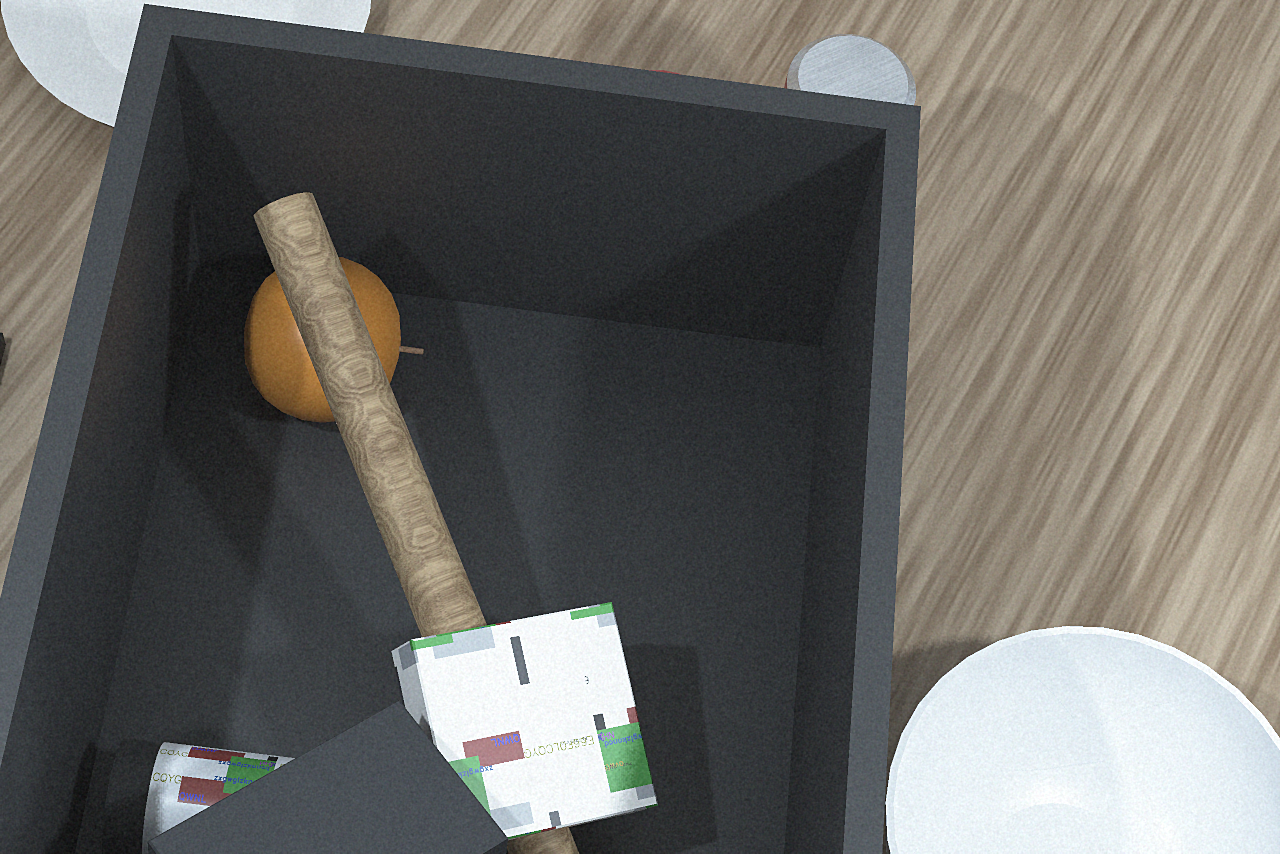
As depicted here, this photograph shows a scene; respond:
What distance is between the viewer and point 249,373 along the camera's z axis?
3.396 ft

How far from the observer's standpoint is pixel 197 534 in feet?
3.39

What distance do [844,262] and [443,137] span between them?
0.580 ft

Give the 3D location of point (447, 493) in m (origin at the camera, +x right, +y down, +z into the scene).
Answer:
(-0.081, 0.028, 1.053)

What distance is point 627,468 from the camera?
106.6 centimetres

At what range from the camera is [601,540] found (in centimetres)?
104.9

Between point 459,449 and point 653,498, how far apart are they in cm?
8.5

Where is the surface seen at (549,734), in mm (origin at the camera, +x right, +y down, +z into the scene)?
(-34, 115, 932)

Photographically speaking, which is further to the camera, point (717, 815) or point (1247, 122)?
point (1247, 122)

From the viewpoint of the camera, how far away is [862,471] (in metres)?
0.90

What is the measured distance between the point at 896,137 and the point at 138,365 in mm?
305

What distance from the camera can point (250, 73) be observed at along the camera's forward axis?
3.166 ft

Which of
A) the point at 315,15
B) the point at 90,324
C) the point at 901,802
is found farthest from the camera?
the point at 315,15

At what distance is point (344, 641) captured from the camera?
1017mm

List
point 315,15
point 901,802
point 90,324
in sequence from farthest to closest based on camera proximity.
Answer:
1. point 315,15
2. point 901,802
3. point 90,324

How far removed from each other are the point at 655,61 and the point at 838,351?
0.22 meters

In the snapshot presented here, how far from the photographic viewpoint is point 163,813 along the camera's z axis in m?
0.93

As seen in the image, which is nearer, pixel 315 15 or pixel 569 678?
pixel 569 678

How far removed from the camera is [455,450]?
3.488 ft

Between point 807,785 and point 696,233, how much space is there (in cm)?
23.7

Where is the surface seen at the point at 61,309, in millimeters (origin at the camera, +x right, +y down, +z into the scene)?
(-250, -51, 1082)

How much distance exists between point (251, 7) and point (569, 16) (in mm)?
148
